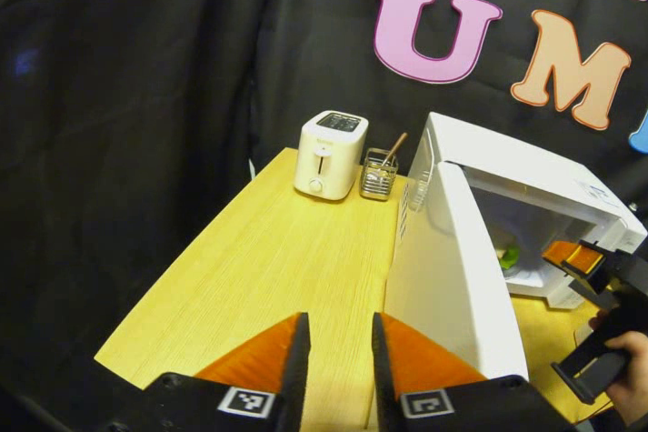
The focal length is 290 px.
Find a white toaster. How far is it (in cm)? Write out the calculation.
Position in the image: (334, 128)
Opposite edges: (298, 147), (359, 161)
Apparent size = √((359 − 298)² + (161 − 147)²) = 63 px
Actual size ≈ 12.9 cm
Distance = focal length × actual size ÷ apparent size = 290 × 12.9 ÷ 63 = 59.4 cm
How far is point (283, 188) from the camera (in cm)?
62.0
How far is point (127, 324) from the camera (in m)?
0.26
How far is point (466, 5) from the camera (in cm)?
52.4
